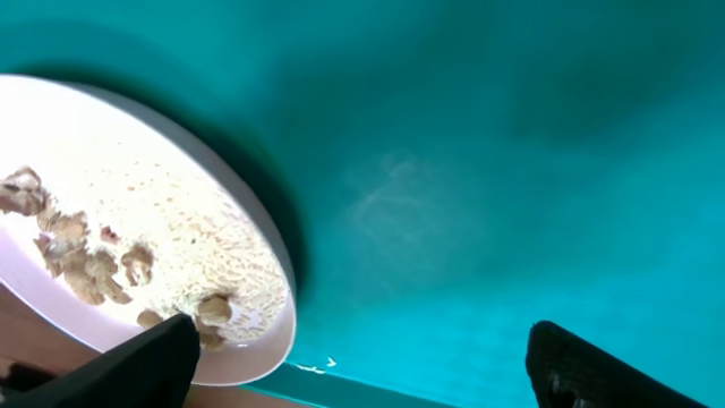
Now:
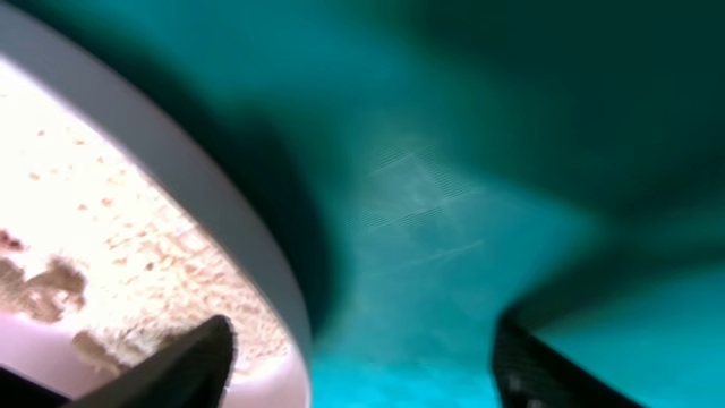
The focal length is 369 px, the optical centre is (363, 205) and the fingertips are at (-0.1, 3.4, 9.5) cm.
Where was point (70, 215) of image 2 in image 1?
[148, 211]
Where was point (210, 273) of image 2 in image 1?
[230, 242]
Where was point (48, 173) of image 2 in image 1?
[138, 185]
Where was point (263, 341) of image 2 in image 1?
[268, 293]
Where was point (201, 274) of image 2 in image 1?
[225, 243]
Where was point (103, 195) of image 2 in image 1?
[168, 195]
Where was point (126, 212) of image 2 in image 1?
[180, 205]
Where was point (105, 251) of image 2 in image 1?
[168, 232]
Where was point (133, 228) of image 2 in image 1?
[184, 215]
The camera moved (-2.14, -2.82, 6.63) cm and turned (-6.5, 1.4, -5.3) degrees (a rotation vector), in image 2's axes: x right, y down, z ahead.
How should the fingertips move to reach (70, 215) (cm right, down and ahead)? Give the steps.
Same point in image 1: (148, 211)
Lens distortion: small
With the camera's turn undone = (148, 211) rotated by (6.5, -1.4, 5.3) degrees = (136, 148)
Disparity in y = 148 - 215 = -67 px
Pixels from centre = 148 - 205 = -57 px
Depth = (focal length * move down - pixels from centre * move ahead) / disparity = (369 * (-2.82) - (-57) * 6.63) / (-67) = (-1040.58 - (-377.91)) / (-67) = -662.67 / (-67) = 9.9 cm
Right of the camera = (x - centre x) * depth / focal length = (70 - 363) * 9.9 / 369 = -7.9 cm
Down from the camera = (y - centre y) * depth / focal length = (215 - 205) * 9.9 / 369 = 0.3 cm
Offset = (right, down, depth) - fingertips = (-7.9, 0.3, 9.9) - (-0.1, 3.4, 9.5) = (-7.8, -3.1, 0.4) cm
Between the fingers? no
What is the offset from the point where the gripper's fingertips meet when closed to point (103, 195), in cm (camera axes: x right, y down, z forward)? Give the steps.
Same point in image 1: (168, 195)
Lens distortion: small
With the camera's turn undone = (168, 195) rotated by (6.5, -1.4, 5.3) degrees = (158, 133)
Disparity in y = 133 - 195 = -62 px
Pixels from centre = 133 - 205 = -72 px
Depth = (focal length * move down - pixels from centre * move ahead) / disparity = (369 * (-2.82) - (-72) * 6.63) / (-62) = (-1040.58 - (-477.36)) / (-62) = -563.22 / (-62) = 9.1 cm
Right of the camera = (x - centre x) * depth / focal length = (103 - 363) * 9.1 / 369 = -6.4 cm
Down from the camera = (y - centre y) * depth / focal length = (195 - 205) * 9.1 / 369 = -0.2 cm
Offset = (right, down, depth) - fingertips = (-6.4, -0.2, 9.1) - (-0.1, 3.4, 9.5) = (-6.3, -3.6, -0.4) cm
Between the fingers? no
